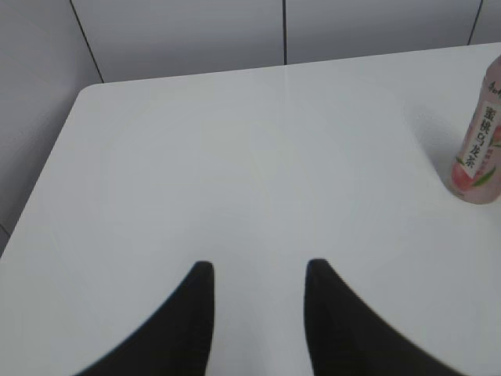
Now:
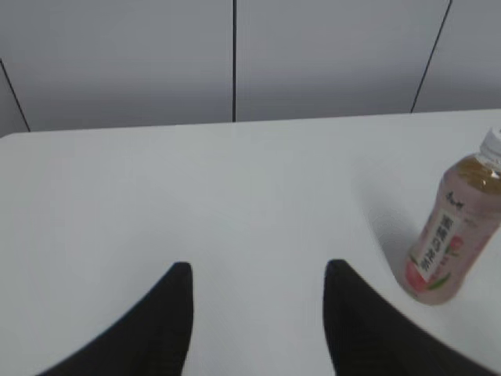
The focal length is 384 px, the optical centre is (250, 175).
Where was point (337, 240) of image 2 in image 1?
[385, 153]
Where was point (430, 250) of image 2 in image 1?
[475, 146]
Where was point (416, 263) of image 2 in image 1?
[461, 163]
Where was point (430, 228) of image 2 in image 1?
[475, 125]
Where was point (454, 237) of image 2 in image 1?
[497, 128]
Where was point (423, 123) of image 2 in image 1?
[477, 51]
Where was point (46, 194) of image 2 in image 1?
[123, 125]
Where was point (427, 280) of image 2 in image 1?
[472, 176]
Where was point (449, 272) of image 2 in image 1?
[494, 166]
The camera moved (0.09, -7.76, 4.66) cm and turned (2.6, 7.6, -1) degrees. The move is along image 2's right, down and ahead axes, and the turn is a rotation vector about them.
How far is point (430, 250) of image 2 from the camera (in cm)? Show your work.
Match in image 1: (475, 146)
Lens distortion: small
Without the rotation = (475, 146) rotated by (-2.6, -7.6, 1) degrees = (411, 168)
Parallax in y = 168 - 250 = -82 px
Pixels from centre = 168 - 175 = -7 px
Depth = (focal length * move down - pixels from centre * move ahead) / parallax = (384 * (-7.76) - (-7) * 4.66) / (-82) = (-2979.84 - (-32.62)) / (-82) = -2947.22 / (-82) = 35.9 cm
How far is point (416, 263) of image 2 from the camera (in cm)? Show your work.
Match in image 1: (461, 163)
Lens distortion: small
Without the rotation = (461, 163) rotated by (-2.6, -7.6, 1) degrees = (399, 184)
Parallax in y = 184 - 263 = -79 px
Pixels from centre = 184 - 175 = 9 px
Depth = (focal length * move down - pixels from centre * move ahead) / parallax = (384 * (-7.76) - 9 * 4.66) / (-79) = (-2979.84 - 41.94) / (-79) = -3021.78 / (-79) = 38.3 cm
